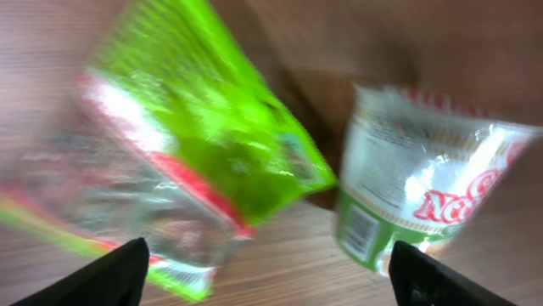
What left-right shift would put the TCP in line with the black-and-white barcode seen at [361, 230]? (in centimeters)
right 5.9
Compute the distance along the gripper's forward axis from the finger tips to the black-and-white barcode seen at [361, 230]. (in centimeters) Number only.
6.9
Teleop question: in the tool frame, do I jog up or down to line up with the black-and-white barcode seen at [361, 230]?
down
